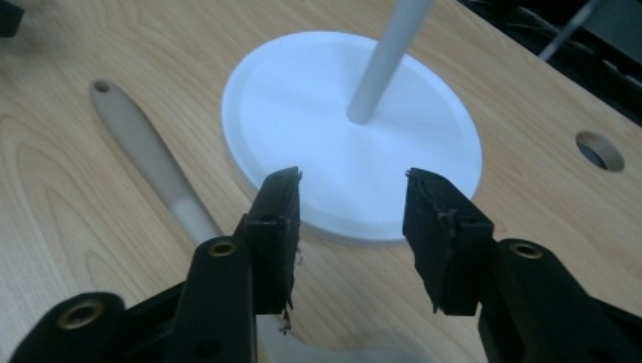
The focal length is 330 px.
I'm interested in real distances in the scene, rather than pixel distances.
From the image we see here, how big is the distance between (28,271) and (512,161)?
1.136 feet

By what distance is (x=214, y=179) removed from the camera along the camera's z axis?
0.22 m

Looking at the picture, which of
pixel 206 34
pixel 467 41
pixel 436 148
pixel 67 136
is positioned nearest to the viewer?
pixel 67 136

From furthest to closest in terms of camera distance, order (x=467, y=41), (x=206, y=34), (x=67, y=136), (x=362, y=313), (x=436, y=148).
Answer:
1. (x=467, y=41)
2. (x=206, y=34)
3. (x=436, y=148)
4. (x=67, y=136)
5. (x=362, y=313)

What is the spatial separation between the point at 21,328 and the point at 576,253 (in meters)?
0.35

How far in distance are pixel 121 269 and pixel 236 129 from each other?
0.11 meters

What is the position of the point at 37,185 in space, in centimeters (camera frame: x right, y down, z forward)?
(-16.7, 0.2, 19.3)

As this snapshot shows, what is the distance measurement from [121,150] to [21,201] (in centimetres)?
5.9

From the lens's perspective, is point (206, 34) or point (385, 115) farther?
point (206, 34)

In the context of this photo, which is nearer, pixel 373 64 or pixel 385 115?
pixel 373 64

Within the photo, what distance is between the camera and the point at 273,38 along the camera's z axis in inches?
12.21

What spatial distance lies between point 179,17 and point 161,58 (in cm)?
5.9

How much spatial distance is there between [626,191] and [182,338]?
1.271 ft

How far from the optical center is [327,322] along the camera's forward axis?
185mm

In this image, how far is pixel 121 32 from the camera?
27.5cm

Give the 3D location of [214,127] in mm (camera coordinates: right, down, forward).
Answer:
(-78, -39, 241)

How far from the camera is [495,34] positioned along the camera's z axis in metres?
0.40

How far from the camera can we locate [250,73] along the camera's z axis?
10.33 inches

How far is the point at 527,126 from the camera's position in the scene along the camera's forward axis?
31.7cm

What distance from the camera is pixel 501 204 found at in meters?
0.26

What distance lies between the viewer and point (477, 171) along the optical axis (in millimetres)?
254

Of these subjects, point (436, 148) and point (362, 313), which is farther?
point (436, 148)

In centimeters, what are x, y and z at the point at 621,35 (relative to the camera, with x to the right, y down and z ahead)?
(114.9, -55.7, 125.2)
